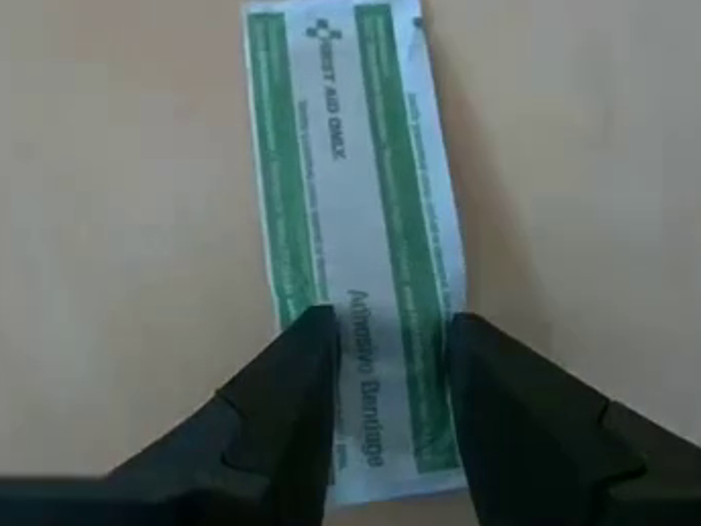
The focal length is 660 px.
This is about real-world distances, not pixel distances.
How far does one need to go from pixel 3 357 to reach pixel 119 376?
2.0cm

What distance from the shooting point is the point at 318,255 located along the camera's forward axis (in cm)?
11.6

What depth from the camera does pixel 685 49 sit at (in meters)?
0.13

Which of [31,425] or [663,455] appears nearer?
[663,455]

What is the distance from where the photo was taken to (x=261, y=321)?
4.53 inches

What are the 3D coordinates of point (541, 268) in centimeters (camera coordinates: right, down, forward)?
(3.5, 0.1, 12.1)

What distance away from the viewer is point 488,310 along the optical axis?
0.12 meters

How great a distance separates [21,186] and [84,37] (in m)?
0.03

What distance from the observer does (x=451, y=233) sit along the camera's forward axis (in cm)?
11.8

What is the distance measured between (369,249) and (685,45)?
0.255 ft

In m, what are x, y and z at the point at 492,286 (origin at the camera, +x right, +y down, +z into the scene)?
(0.025, 0.004, 0.120)

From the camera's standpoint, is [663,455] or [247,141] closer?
[663,455]

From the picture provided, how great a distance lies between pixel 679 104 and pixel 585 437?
0.09 metres

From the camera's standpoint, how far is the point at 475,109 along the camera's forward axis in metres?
0.12

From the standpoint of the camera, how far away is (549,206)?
0.404 ft

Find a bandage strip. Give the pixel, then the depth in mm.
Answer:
[357, 233], 117 mm

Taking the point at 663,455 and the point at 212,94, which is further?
the point at 212,94

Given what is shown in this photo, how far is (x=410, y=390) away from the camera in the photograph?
0.11 meters
